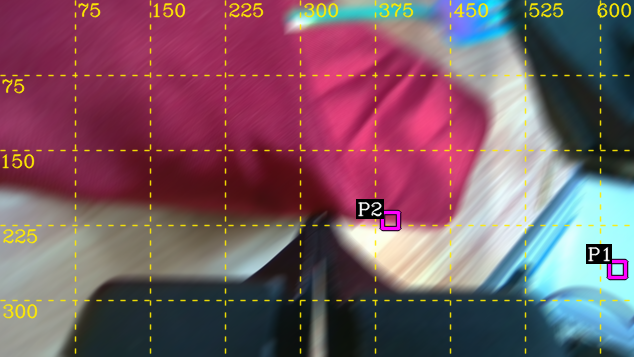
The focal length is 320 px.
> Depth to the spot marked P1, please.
Approx. 0.541 m
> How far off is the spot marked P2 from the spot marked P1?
Approx. 0.590 m
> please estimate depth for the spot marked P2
Approx. 0.196 m
